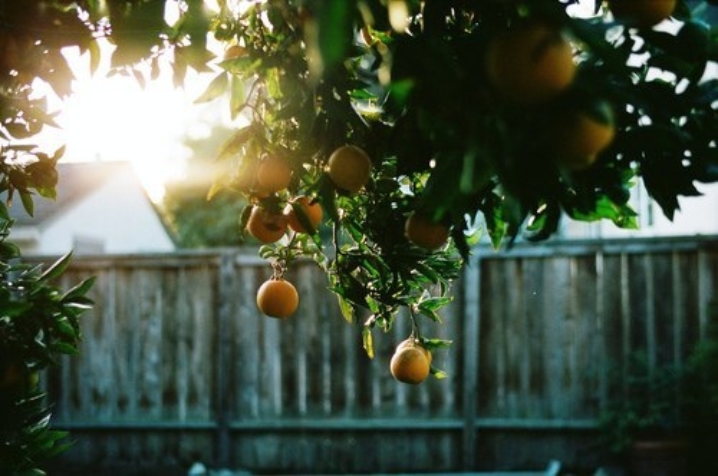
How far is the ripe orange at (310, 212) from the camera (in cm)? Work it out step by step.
Opposite edges: (284, 213), (323, 213)
Physical span: about 8.2 cm
Apparent span = 323 - 284 = 39 px
Focal length: about 730 px
Depth = focal length * physical span / apparent span = 730 * 8.2 / 39 = 153.5 cm
